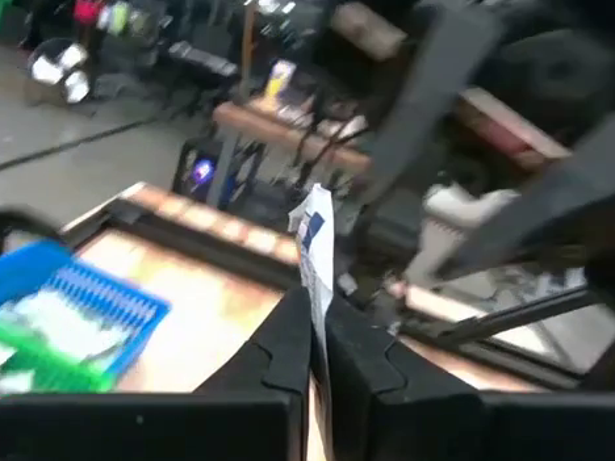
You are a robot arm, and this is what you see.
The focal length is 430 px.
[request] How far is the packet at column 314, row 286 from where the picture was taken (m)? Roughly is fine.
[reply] 0.1
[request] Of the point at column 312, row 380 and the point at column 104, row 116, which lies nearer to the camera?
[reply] point at column 312, row 380
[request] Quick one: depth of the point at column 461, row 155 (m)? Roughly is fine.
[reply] 0.2
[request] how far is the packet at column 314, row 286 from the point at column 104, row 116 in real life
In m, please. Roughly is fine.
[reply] 4.5
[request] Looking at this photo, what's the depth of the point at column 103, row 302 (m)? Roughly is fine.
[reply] 0.4
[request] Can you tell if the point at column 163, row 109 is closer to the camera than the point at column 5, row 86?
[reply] no
